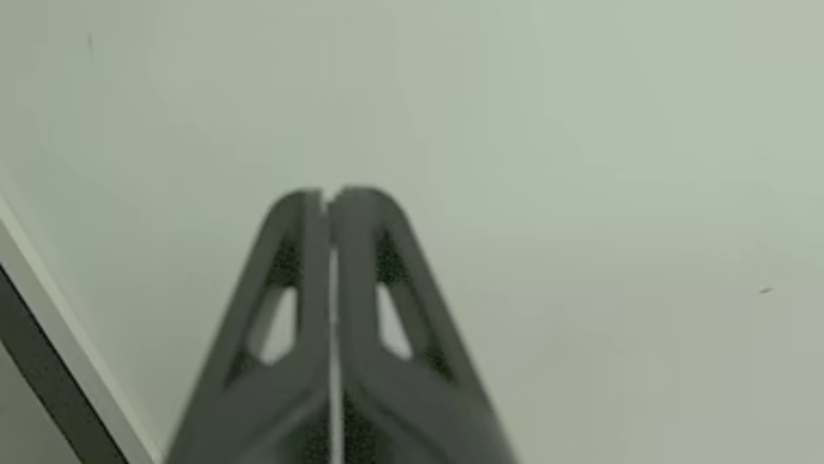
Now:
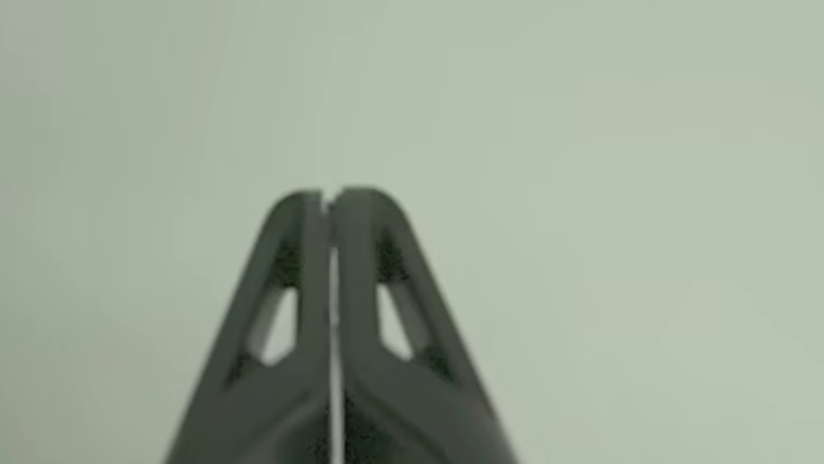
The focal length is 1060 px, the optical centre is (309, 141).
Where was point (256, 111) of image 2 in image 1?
[478, 76]
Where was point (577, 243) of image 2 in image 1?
out of view
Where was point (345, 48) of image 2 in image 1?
out of view
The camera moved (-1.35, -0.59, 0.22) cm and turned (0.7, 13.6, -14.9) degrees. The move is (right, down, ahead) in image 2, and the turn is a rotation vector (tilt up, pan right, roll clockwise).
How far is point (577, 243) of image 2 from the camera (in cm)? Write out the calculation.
Match in image 1: out of view, so can't triangulate
Depth ≈ 75.6 cm
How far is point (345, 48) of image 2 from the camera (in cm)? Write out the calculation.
Match in image 1: out of view, so can't triangulate
Depth ≈ 68.5 cm
